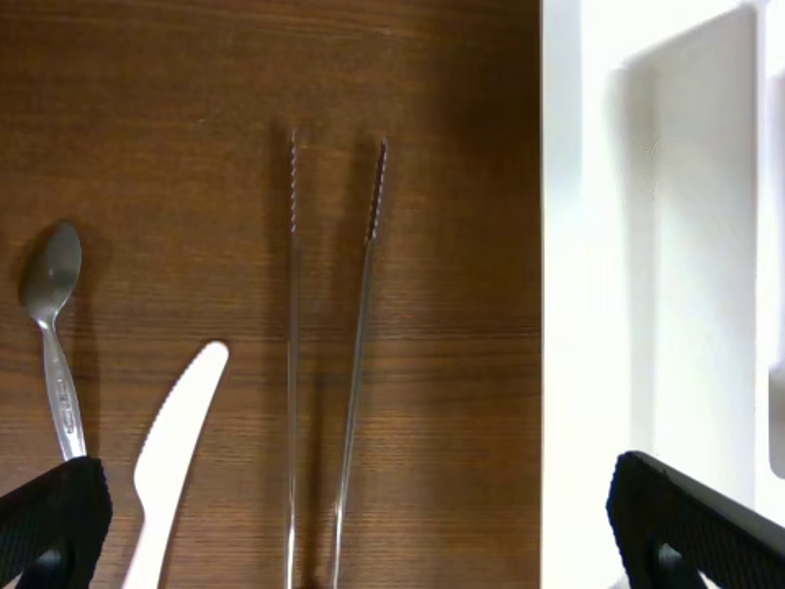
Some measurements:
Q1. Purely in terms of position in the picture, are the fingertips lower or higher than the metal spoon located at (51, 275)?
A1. In the picture, the fingertips appear lower than the metal spoon located at (51, 275).

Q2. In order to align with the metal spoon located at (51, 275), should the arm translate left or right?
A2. Left, judging by the image.

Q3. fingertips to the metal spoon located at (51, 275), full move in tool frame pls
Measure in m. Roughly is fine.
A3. Using the gripper's own axes, the move from the fingertips to the metal spoon located at (51, 275) is 0.14 m left, 0.02 m down and 0.14 m forward.

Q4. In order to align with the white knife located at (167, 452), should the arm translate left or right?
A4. Left, judging by the image.

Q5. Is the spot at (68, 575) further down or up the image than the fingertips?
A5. The spot at (68, 575) is further down in the image.

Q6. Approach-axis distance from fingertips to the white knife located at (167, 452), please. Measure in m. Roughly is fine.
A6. Approximately 0.11 m.

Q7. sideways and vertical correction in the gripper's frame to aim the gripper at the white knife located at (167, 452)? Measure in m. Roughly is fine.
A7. It's 0.09 m left and 0.10 m down in the gripper's frame.

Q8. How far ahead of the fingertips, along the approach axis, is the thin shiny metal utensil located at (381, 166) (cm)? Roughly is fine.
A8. 18 cm ahead.

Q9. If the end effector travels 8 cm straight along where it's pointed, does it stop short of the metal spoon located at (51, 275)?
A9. yes

